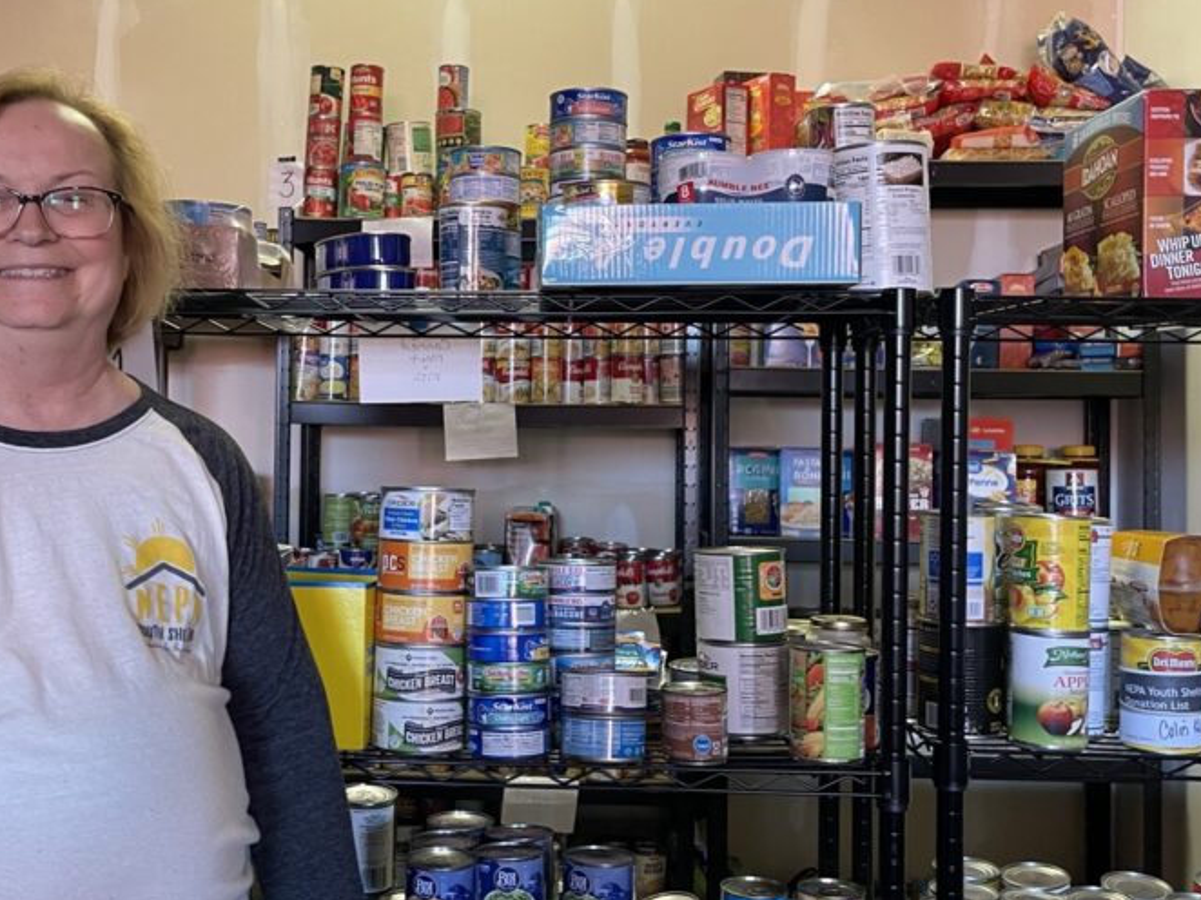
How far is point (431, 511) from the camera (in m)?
1.598
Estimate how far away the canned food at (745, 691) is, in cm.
163.9
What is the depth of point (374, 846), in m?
1.687
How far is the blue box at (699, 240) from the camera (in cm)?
155.3
